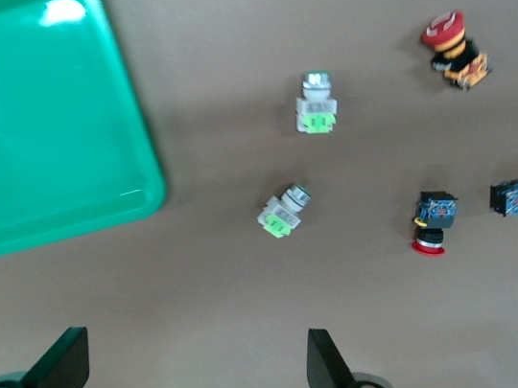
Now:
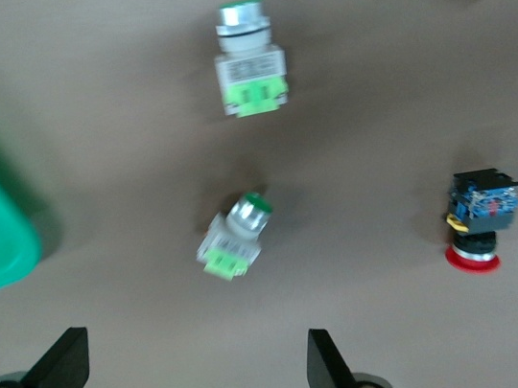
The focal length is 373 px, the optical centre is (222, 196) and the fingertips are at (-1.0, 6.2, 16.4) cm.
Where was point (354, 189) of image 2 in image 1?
[360, 192]
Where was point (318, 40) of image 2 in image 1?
[353, 100]
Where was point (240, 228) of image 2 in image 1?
[292, 203]
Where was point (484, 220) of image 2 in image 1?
[436, 220]
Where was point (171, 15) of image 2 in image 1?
[276, 72]
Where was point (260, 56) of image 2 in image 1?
[325, 101]
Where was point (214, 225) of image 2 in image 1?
[272, 201]
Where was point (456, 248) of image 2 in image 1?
[418, 239]
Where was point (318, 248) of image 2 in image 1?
[333, 230]
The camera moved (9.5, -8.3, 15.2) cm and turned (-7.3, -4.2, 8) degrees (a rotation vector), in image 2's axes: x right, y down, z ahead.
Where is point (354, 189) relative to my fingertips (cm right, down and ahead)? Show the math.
Same point in image 1: (360, 192)
Lens distortion: small
Without the rotation = (360, 192) rotated by (7.3, 4.2, -8) degrees = (389, 121)
Parallax in y = 121 - 189 = -68 px
Pixels from centre = 121 - 196 = -75 px
Depth = (focal length · move down - pixels from centre · move ahead) / parallax = (373 · (-8.3) - (-75) · 15.2) / (-68) = (-3095.9 - (-1140)) / (-68) = -1955.9 / (-68) = 28.8 cm
Right of the camera = (x - centre x) · depth / focal length = (354 - 222) · 28.8 / 373 = 10.2 cm
Down from the camera = (y - centre y) · depth / focal length = (189 - 196) · 28.8 / 373 = -0.5 cm
From the fingertips = (right, down, depth) - fingertips = (10.2, -0.5, 28.8) - (-1.0, 6.2, 16.4) = (11.2, -6.7, 12.4) cm
Is that point where the fingertips would close? no
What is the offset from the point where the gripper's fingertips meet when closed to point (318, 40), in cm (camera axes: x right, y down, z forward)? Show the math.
Same point in image 1: (353, 100)
Lens distortion: small
Without the rotation = (353, 100) rotated by (7.3, 4.2, -8) degrees = (372, 23)
Parallax in x = 372 - 318 = 54 px
Pixels from centre = 372 - 222 = 150 px
Depth = (focal length · move right - pixels from centre · move ahead) / parallax = (373 · 9.5 - 150 · 15.2) / 54 = (3543.5 - 2280) / 54 = 1263.5 / 54 = 23.4 cm
Right of the camera = (x - centre x) · depth / focal length = (318 - 222) · 23.4 / 373 = 6.0 cm
Down from the camera = (y - centre y) · depth / focal length = (40 - 196) · 23.4 / 373 = -9.8 cm
From the fingertips = (right, down, depth) - fingertips = (6.0, -9.8, 23.4) - (-1.0, 6.2, 16.4) = (7.0, -16.0, 7.0) cm
Is that point where the fingertips would close? no
